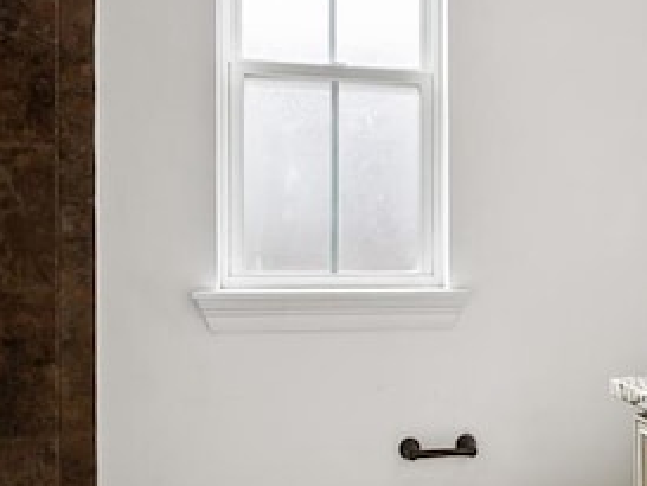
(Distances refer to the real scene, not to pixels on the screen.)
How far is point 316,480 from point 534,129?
1.07 meters

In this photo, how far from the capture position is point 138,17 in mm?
1869

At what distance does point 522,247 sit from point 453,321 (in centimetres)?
27

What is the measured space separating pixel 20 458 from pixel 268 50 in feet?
3.77

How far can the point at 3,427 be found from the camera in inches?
73.3

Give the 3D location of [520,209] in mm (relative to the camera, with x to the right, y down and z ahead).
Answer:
(530, -89, 1923)

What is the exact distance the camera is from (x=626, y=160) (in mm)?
1954

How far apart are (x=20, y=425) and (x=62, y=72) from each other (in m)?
0.82

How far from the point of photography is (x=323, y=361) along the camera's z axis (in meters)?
1.89

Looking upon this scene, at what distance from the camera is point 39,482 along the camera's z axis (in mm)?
1856

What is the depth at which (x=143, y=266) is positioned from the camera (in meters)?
1.86

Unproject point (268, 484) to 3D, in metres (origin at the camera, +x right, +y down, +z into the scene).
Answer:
(-0.12, 0.60, 1.88)

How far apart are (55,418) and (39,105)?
726 millimetres

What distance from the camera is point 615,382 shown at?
43.7 inches

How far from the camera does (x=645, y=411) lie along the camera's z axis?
1.06m

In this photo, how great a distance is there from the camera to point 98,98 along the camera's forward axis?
6.12ft

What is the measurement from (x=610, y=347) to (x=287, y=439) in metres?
0.90

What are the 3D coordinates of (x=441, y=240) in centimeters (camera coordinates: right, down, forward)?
(32, -1, 195)
